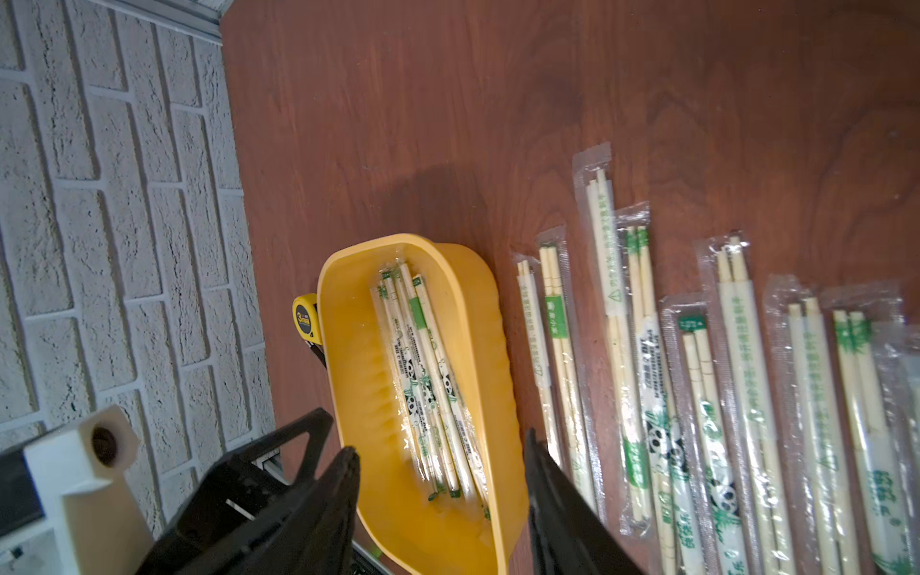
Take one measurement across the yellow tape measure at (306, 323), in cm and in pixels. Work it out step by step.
Actual size ≈ 5.6 cm
Edges: (303, 295), (309, 342)
Apparent size = √((309 − 303)² + (342 − 295)²) = 47 px
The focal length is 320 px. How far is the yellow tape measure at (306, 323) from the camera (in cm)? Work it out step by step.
Depth = focal length × actual size ÷ apparent size = 320 × 5.6 ÷ 47 = 38.1 cm
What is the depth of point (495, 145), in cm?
23.2
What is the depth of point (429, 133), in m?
0.27
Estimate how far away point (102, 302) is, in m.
0.47
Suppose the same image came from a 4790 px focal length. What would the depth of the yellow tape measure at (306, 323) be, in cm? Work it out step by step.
Depth = focal length × actual size ÷ apparent size = 4790 × 5.6 ÷ 47 = 570.7 cm
